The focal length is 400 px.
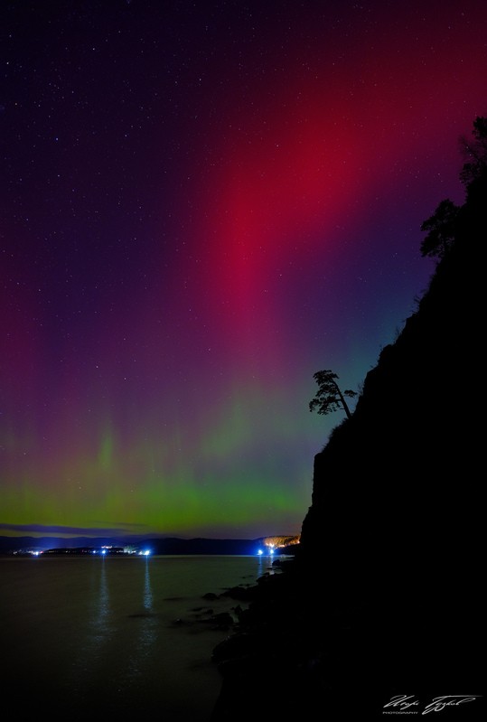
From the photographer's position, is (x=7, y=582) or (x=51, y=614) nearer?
(x=51, y=614)

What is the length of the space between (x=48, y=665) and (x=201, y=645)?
25.7 feet

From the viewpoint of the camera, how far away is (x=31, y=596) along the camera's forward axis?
50125 mm

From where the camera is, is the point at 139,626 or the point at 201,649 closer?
the point at 201,649

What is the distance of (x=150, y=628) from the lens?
28.5 meters

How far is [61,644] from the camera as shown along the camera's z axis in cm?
2480

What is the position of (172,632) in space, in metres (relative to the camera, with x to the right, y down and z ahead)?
(-4.75, 18.10, 26.36)

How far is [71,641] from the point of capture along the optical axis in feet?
84.3

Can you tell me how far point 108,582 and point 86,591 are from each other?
16.1 metres

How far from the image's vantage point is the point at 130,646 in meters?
23.6

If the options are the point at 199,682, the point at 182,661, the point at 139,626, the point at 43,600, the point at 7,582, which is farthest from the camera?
the point at 7,582

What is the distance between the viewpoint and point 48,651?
23312 mm

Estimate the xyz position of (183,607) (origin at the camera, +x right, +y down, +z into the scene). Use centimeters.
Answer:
(-559, 2312, 3712)

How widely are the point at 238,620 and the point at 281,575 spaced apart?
15574 millimetres

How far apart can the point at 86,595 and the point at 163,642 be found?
32.4 metres

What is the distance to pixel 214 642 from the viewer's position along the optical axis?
22594mm

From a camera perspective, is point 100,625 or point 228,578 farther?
point 228,578

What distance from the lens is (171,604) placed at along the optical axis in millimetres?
39500

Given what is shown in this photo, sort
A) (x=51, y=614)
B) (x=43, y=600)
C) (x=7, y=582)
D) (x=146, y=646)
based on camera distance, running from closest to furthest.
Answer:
(x=146, y=646) < (x=51, y=614) < (x=43, y=600) < (x=7, y=582)

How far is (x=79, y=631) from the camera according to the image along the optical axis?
28.7 metres

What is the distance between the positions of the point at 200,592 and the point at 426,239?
47.2 m

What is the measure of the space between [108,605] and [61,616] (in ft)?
22.1

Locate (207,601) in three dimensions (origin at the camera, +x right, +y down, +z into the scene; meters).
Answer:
(-3.68, 24.47, 40.31)
